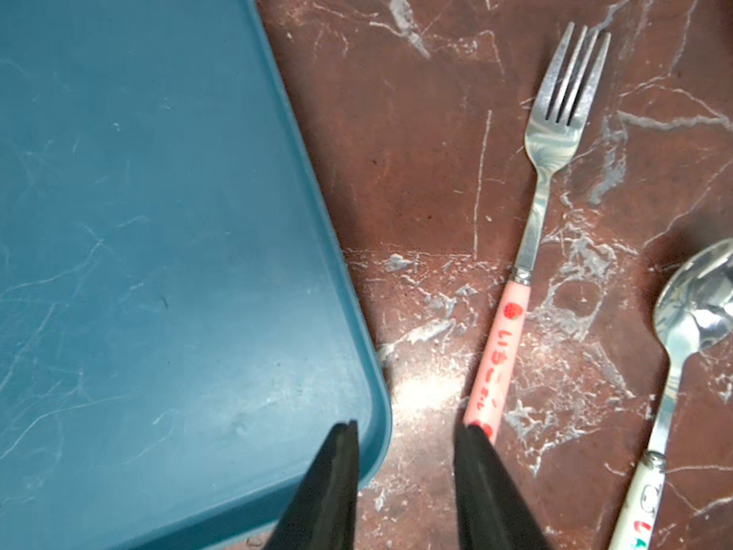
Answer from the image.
(1) Starting at the spoon at (704, 300) in the picture, which direction, right or left, leads horizontally to the pink strawberry-handled fork at (564, 99)?
Solution: left
(2) Cropping slivers off the image's lower edge, which object is lost sooner, the spoon at (704, 300) or the pink strawberry-handled fork at (564, 99)?
Solution: the spoon
(3) Making a two-panel strip of the pink strawberry-handled fork at (564, 99) and the spoon at (704, 300) arranged as they are in the photo, which panel goes on the right, the spoon at (704, 300) or the pink strawberry-handled fork at (564, 99)?
Solution: the spoon
